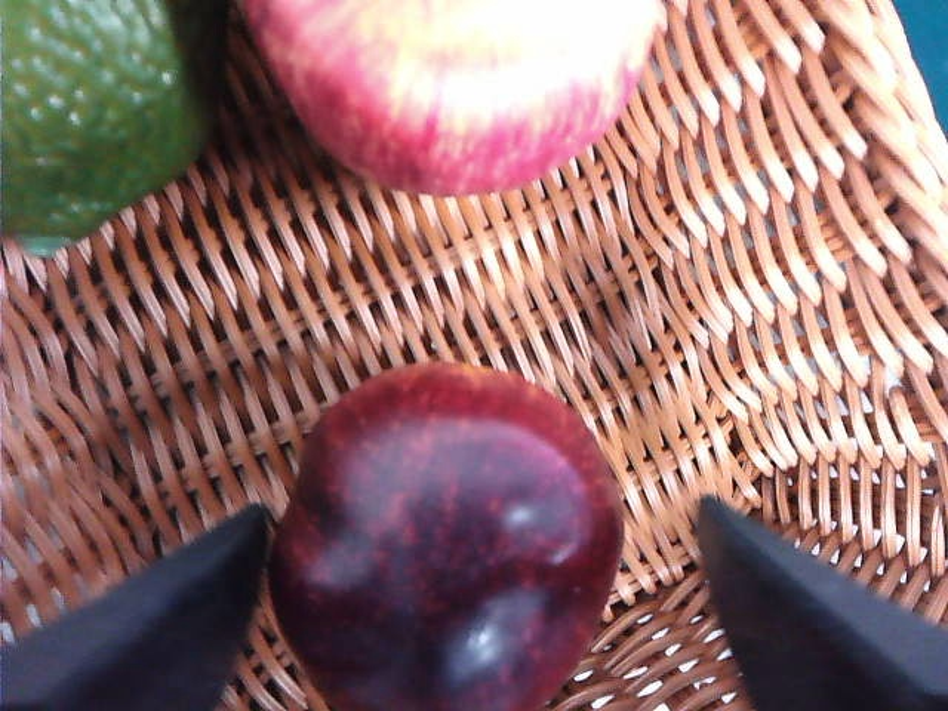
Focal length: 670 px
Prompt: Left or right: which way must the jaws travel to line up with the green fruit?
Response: Left.

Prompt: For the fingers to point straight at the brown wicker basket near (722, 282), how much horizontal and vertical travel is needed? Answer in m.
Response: 0.052m right, 0.033m up.

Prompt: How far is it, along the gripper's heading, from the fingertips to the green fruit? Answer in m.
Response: 0.008m.

